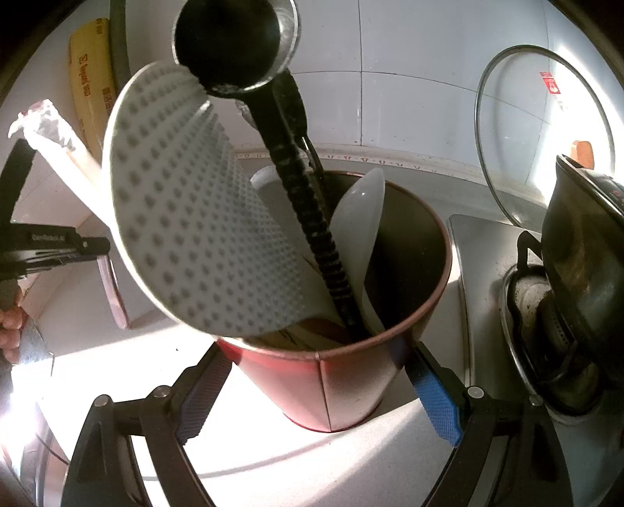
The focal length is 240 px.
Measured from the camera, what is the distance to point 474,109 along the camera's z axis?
8.89 inches

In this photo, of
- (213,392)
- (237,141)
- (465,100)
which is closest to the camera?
(213,392)

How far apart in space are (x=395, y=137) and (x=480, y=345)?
0.982 feet

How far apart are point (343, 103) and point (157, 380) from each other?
1.358 ft

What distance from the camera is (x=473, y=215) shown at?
30.3cm

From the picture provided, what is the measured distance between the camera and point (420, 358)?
0.325 ft

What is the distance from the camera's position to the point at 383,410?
155 mm

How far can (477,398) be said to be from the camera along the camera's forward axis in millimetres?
69

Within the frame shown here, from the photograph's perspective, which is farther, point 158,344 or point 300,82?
point 300,82

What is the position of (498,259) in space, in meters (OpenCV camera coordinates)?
(0.229, -0.017, 0.240)

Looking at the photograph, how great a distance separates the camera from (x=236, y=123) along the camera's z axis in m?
0.34

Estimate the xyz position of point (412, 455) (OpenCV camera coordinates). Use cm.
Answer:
(6.9, 13.2, 12.7)

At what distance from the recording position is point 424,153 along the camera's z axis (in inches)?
12.04

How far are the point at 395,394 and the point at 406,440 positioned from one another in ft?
0.13

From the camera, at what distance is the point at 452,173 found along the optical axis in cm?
30.8

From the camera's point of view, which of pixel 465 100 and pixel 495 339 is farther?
pixel 465 100

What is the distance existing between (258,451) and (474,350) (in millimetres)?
199
